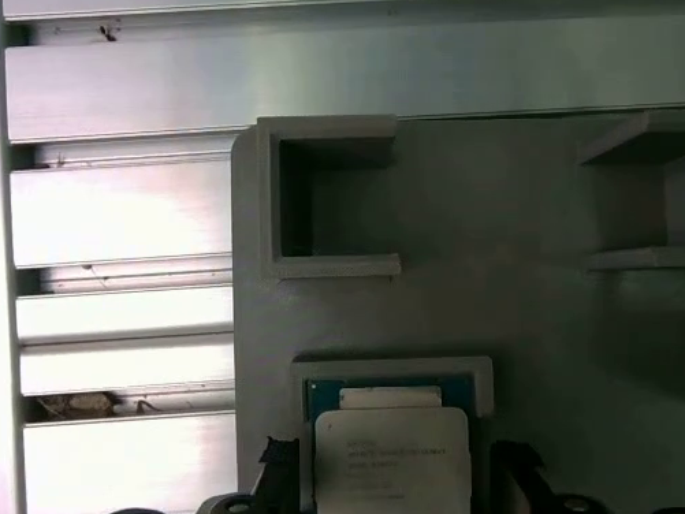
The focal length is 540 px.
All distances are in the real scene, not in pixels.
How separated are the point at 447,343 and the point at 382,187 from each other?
52mm

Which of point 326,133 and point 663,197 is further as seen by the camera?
point 663,197

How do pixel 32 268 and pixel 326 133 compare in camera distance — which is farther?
pixel 32 268

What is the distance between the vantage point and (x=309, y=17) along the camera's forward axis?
0.18 meters

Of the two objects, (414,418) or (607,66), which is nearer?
(414,418)

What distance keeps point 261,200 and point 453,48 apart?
0.09 metres

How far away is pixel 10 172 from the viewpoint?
0.574 feet

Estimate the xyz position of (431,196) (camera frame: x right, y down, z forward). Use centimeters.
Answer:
(2.7, -1.9, 16.6)

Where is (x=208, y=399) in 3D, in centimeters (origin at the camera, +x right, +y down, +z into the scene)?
(-4.2, 4.5, 17.2)

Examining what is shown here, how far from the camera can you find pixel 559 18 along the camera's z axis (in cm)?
17.4

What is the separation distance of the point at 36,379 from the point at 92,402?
0.061ft

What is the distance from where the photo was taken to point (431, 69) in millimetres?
172

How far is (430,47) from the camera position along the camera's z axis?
0.567 ft

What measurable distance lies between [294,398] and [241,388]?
0.066 ft

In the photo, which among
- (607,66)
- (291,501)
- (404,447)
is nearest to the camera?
(291,501)

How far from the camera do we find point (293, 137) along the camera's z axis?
0.423ft

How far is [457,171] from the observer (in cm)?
16.6

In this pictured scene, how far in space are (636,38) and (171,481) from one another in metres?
0.21

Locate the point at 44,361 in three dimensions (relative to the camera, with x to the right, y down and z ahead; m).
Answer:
(-0.094, 0.033, 0.174)

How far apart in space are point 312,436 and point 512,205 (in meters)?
0.09

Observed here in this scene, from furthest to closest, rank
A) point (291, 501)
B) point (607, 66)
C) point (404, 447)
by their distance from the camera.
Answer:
point (607, 66) > point (404, 447) > point (291, 501)

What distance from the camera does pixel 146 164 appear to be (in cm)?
17.3

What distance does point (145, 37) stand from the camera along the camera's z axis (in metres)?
0.18
